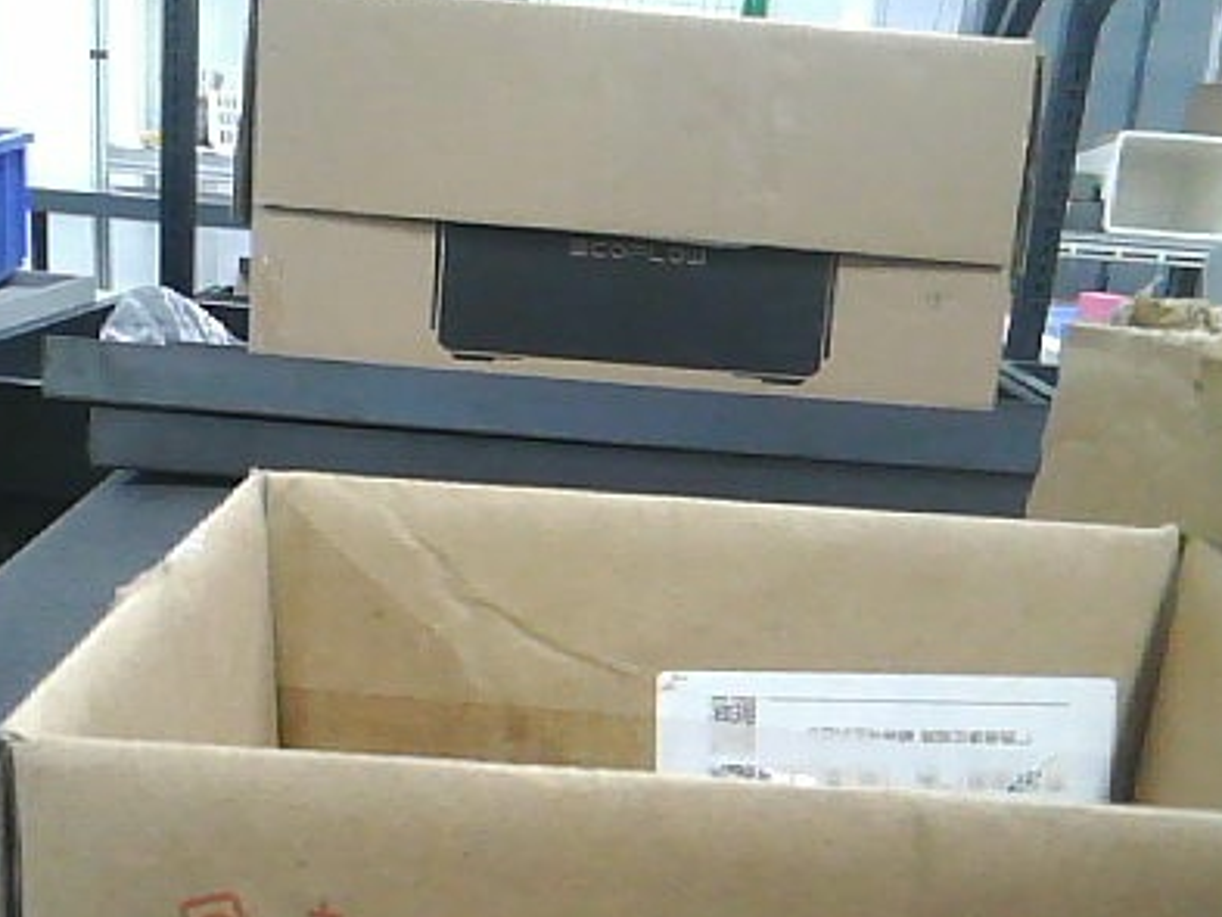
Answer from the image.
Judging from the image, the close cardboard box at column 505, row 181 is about 18 inches long.
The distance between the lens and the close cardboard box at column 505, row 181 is 37 inches.
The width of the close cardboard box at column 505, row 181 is 8 inches.
